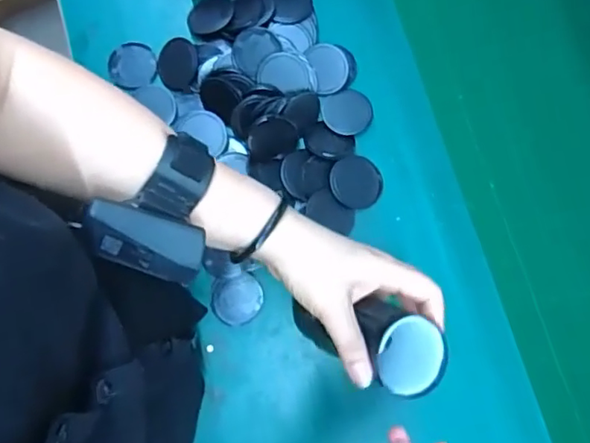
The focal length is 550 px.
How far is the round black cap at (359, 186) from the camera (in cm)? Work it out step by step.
Edge pixels: (355, 154), (355, 210)
Real span ≈ 5.5 cm
Apparent span = 210 - 154 = 56 px
Distance from the camera = focal length × real span / apparent span = 550 × 5.5 / 56 = 54.0 cm
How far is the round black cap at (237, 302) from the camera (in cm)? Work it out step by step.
Edge pixels: (242, 272), (241, 325)
Real span ≈ 5.0 cm
Apparent span = √((242 - 241)² + (325 - 272)²) = 53 px
Distance from the camera = focal length × real span / apparent span = 550 × 5.0 / 53 = 51.9 cm
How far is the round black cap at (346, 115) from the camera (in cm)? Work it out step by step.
Edge pixels: (320, 112), (373, 112)
Real span ≈ 5.5 cm
Apparent span = 373 - 320 = 53 px
Distance from the camera = focal length × real span / apparent span = 550 × 5.5 / 53 = 57.1 cm
